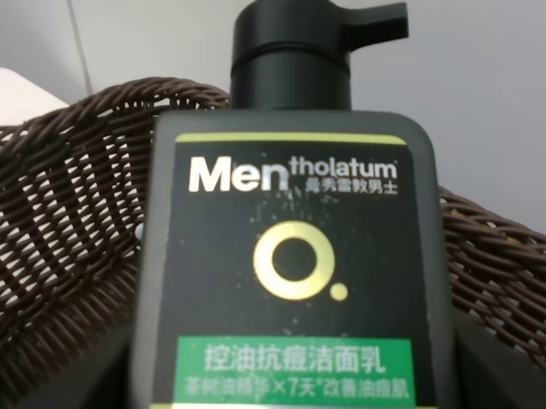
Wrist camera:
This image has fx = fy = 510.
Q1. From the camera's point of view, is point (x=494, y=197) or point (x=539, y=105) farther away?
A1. Point (x=494, y=197)

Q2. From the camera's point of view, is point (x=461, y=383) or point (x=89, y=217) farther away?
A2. Point (x=89, y=217)

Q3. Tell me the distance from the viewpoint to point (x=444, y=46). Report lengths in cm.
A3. 32.7 cm

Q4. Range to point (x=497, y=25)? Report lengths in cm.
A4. 30.5 cm

